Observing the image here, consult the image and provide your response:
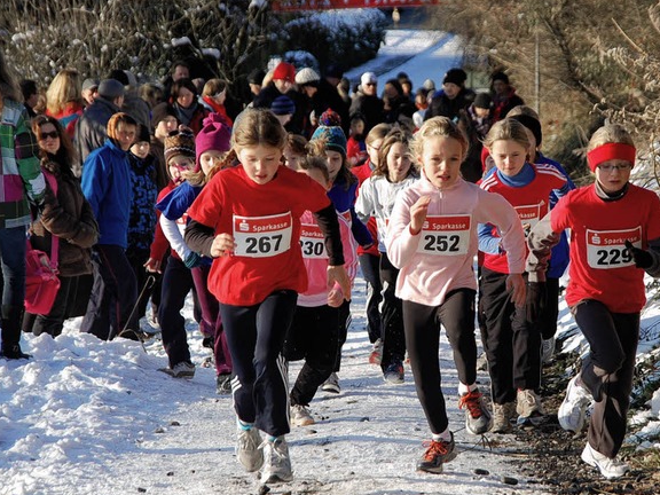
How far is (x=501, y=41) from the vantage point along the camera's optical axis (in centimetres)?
4225

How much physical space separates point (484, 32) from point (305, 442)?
33.5 metres

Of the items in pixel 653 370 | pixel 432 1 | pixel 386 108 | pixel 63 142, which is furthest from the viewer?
pixel 432 1

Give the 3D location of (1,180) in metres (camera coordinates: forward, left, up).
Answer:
(14.92, 2.20, 0.45)

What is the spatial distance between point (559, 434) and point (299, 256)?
97.2 inches

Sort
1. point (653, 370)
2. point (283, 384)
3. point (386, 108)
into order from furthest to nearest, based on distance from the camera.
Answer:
point (386, 108), point (653, 370), point (283, 384)

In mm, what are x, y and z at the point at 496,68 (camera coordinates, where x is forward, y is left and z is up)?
(47494, -3545, 3813)

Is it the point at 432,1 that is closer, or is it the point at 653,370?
the point at 653,370

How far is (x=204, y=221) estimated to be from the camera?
1144cm

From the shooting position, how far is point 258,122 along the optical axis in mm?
11383

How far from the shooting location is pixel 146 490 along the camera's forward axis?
11.2 metres

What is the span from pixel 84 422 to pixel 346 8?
61190 millimetres

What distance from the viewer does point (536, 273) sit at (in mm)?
12240

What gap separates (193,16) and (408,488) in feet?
129

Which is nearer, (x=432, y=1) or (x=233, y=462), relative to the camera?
(x=233, y=462)

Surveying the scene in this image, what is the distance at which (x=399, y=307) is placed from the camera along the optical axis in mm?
16876

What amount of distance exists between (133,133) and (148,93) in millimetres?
11190

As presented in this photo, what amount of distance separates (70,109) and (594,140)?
37.1 feet

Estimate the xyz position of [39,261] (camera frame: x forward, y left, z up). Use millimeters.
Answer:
(17227, 2242, -111)

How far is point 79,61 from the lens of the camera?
3976 cm

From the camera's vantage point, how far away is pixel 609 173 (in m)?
11.7

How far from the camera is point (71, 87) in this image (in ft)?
73.9
